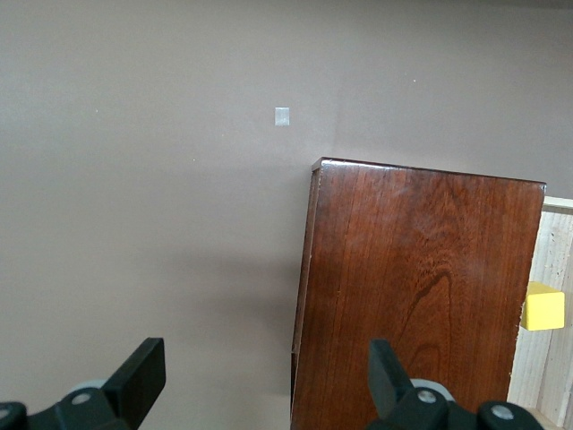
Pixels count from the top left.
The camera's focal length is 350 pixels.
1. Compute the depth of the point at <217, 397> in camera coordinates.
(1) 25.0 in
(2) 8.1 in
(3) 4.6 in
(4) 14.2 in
1
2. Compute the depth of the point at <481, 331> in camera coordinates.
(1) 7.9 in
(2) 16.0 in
2
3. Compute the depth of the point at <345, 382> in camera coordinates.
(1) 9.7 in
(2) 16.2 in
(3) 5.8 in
2
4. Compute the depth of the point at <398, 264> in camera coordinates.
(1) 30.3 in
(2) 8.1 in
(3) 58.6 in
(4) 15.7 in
4
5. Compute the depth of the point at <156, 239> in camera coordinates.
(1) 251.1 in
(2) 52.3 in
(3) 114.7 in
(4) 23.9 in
4
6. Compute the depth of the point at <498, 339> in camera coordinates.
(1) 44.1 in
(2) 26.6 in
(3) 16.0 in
3
